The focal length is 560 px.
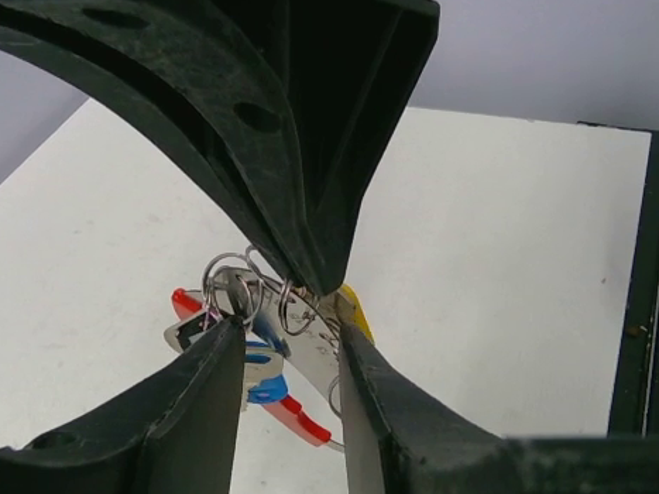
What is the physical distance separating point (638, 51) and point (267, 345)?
1.805 ft

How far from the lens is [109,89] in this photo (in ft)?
0.333

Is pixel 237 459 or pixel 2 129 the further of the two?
pixel 2 129

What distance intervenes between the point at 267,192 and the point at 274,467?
317mm

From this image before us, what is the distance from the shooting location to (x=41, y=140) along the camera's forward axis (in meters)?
0.743

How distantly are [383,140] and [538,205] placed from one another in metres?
0.407

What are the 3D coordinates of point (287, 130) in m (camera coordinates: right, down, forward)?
(-0.008, -0.021, 0.101)

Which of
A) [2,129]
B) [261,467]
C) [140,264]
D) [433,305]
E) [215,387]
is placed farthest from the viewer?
[2,129]

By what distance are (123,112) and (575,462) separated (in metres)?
0.103

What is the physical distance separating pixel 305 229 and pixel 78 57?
0.062 m

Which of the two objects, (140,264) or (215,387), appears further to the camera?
(140,264)

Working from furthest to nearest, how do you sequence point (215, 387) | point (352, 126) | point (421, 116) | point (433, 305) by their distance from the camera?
1. point (421, 116)
2. point (433, 305)
3. point (352, 126)
4. point (215, 387)

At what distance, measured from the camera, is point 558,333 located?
428 millimetres

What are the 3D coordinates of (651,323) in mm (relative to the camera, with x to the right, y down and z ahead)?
(242, 58, 422)

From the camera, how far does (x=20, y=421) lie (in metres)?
0.447

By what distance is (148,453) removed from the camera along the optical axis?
65mm

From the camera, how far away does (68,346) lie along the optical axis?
492 mm

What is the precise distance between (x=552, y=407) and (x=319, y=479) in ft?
0.561

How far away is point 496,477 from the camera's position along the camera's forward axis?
3.2cm

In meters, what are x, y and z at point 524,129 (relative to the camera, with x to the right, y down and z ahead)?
(0.203, -0.122, 0.591)

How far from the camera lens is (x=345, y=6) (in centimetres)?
11.2

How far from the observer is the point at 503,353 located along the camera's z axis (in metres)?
0.424

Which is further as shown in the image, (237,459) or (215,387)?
(237,459)
